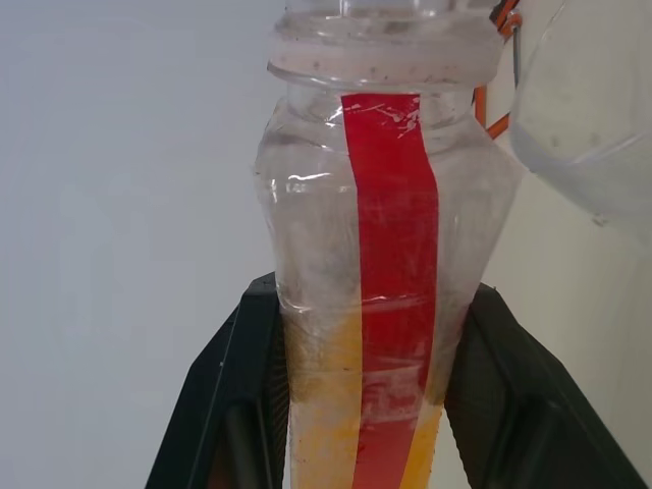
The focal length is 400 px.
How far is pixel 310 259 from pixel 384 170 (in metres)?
0.019

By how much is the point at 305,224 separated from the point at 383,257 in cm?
1.3

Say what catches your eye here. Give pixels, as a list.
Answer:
- clear plastic bottle [379, 276]

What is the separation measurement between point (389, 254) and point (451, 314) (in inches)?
0.68

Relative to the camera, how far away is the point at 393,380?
71 millimetres

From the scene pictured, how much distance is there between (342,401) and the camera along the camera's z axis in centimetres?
7.4

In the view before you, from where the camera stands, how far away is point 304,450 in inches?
3.19

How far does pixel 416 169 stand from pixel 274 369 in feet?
0.130

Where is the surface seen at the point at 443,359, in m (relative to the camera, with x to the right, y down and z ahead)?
(0.021, 0.021, 0.074)

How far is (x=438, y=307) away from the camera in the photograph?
0.066 meters

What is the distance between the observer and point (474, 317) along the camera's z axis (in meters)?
0.071

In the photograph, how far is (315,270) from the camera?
0.067 m

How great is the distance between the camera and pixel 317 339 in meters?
0.070

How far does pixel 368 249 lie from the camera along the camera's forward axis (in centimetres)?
6.2

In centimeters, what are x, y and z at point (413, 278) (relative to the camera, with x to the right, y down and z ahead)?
(1.4, 0.5, 6.3)
